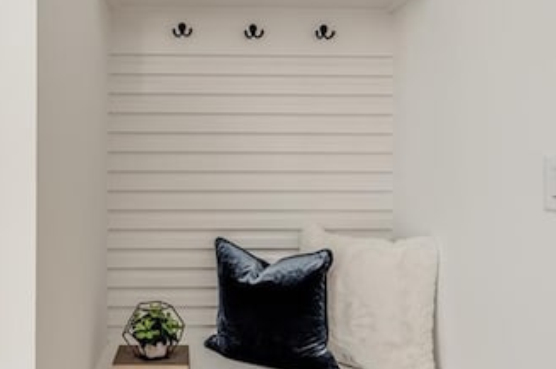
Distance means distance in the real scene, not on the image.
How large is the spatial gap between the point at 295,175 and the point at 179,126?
1.34 ft

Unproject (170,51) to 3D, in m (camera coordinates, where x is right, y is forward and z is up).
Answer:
(-0.35, 2.06, 0.43)

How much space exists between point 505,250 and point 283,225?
2.65 ft

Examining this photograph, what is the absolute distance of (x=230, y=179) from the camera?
2.10 metres

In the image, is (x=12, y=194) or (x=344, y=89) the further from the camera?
(x=344, y=89)

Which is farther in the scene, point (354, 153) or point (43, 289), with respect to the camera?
point (354, 153)

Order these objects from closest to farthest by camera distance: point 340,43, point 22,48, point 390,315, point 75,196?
point 22,48
point 75,196
point 390,315
point 340,43

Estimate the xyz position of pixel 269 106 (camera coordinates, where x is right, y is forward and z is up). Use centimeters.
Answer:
(-3, 211, 25)

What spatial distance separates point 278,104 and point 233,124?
0.52 ft

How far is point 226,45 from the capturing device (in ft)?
6.84

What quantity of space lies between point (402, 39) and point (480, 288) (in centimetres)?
87

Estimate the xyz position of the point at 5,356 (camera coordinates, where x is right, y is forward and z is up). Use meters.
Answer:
(-0.46, 1.05, -0.29)

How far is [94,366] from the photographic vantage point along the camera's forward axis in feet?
5.73

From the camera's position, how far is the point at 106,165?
1.98m

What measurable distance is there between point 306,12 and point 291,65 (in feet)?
0.58

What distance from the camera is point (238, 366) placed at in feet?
6.01

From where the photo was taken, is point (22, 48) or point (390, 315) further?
point (390, 315)

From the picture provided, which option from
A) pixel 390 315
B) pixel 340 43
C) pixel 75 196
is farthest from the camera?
pixel 340 43

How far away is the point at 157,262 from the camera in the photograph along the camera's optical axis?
2055mm

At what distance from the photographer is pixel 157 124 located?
2.05 m

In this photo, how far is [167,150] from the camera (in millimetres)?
2057

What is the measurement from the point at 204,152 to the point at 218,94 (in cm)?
19

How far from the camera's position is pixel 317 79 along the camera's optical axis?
2.14 m
